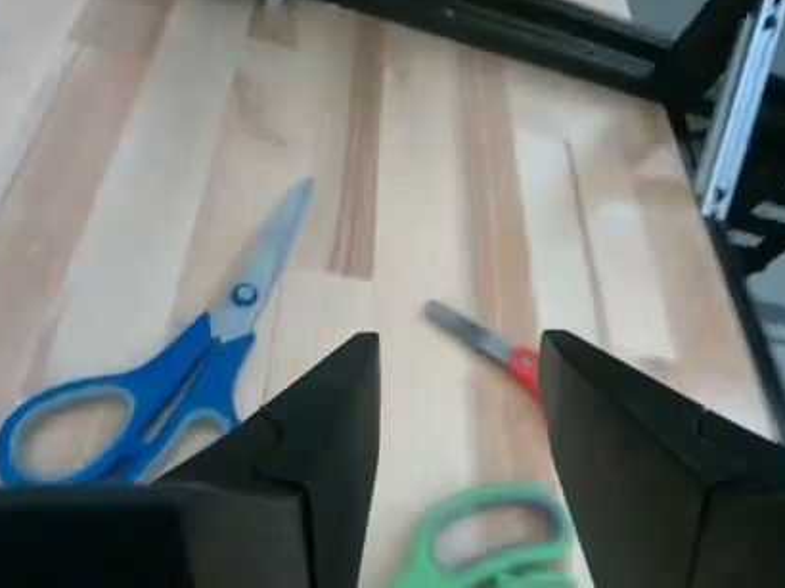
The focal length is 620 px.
(1) 2 inches forward along the gripper axis — would that still leave it short of the green scissors located at column 489, row 541? Write 1 for yes and 0 for no.
Solution: 1
(2) gap between jaw tips and the blue scissors located at column 150, row 405? No need to be exact.
Solution: Distance is 7 inches.
(3) Which way should the end effector shift to line up with the green scissors located at column 489, row 541, left or right?
Solution: Looks like right.
